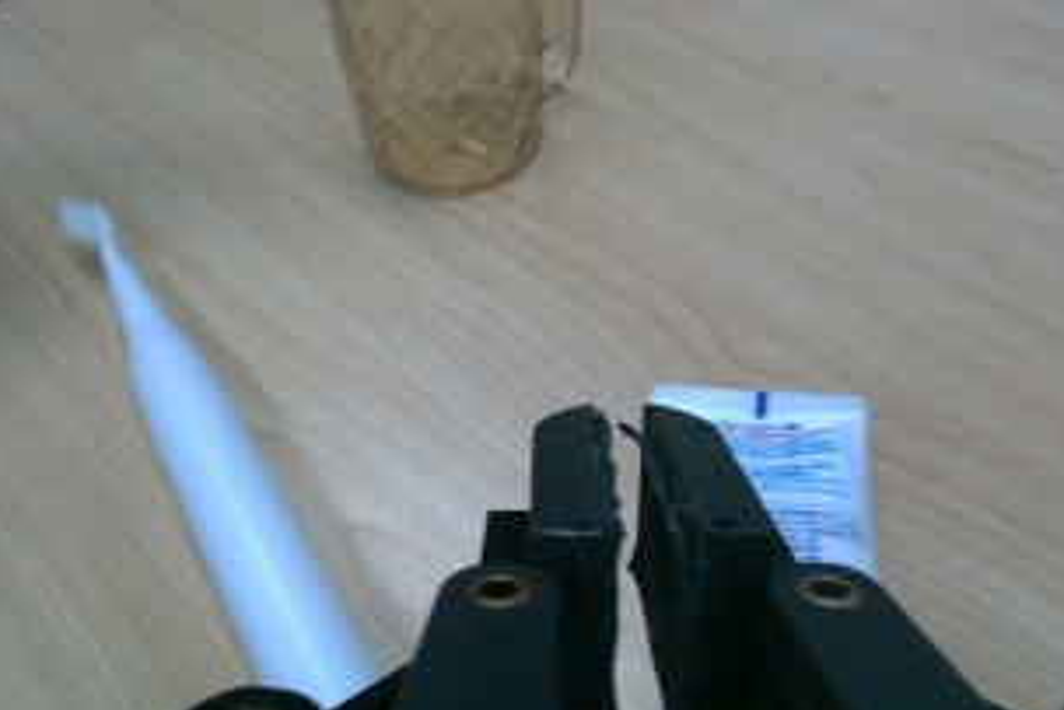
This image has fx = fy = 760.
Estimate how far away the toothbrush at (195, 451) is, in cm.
20.0
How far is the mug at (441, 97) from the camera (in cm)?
28.3
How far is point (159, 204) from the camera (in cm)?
30.2
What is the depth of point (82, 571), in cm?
20.7
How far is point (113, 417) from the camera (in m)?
0.238
